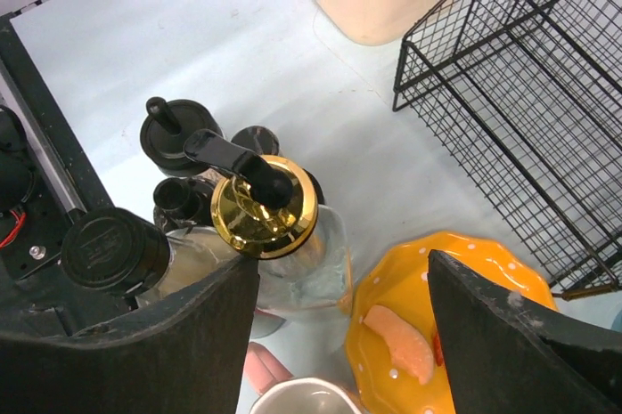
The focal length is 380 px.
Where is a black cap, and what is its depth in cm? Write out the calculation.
Pixel: (116, 247)
Endpoints: (107, 292), (126, 210)
Size in pixels = sqrt((126 - 107)**2 + (292 - 210)**2) = 84 px
Physical size ~ 3.0 cm
Depth = focal length * physical size / size in pixels = 380 * 3.0 / 84 = 13.6 cm
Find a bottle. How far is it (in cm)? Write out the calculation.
Pixel: (270, 220)
Endpoints: (230, 245), (316, 199)
Size in pixels = sqrt((316 - 230)**2 + (245 - 199)**2) = 98 px
Physical size ~ 3.3 cm
Depth = focal length * physical size / size in pixels = 380 * 3.3 / 98 = 12.8 cm
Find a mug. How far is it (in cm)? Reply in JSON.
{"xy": [299, 402], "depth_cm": 26.6}
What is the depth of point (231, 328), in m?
0.111
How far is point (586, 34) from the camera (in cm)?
45.1
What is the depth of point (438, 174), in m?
0.409
